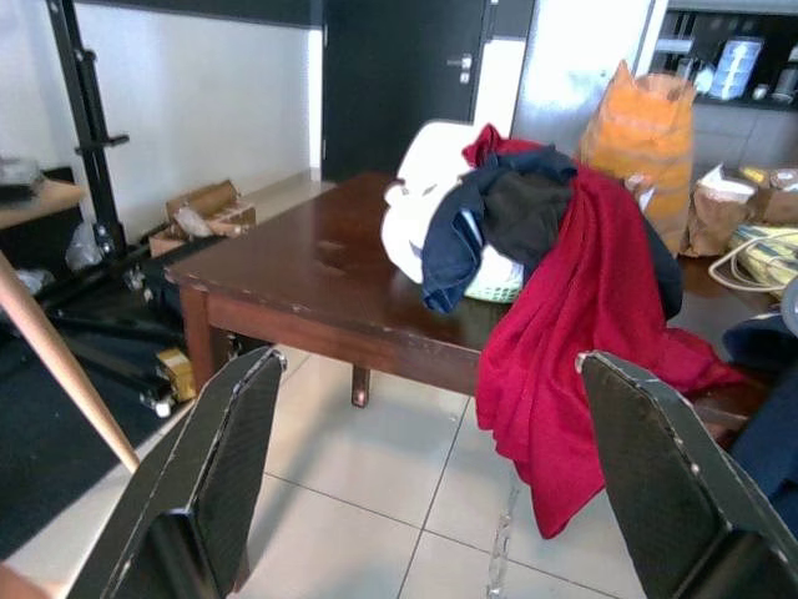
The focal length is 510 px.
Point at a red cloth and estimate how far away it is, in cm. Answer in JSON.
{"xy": [589, 298], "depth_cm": 49.2}
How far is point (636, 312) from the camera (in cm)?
49.7
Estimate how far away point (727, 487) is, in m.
0.07
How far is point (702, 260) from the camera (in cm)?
88.7
